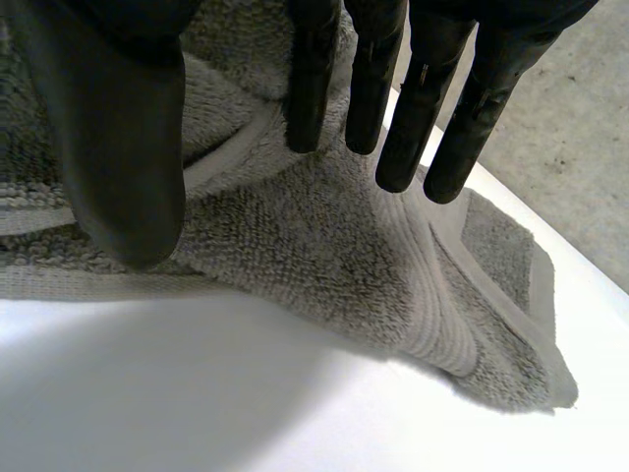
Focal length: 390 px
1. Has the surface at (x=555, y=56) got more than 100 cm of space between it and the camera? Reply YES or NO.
NO
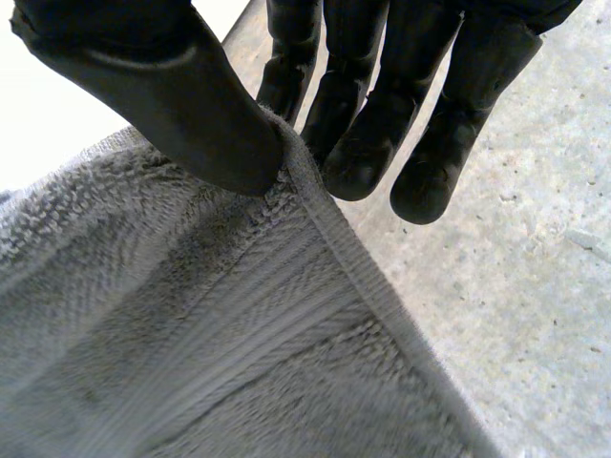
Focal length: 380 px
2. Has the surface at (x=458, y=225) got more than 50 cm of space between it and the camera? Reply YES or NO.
YES
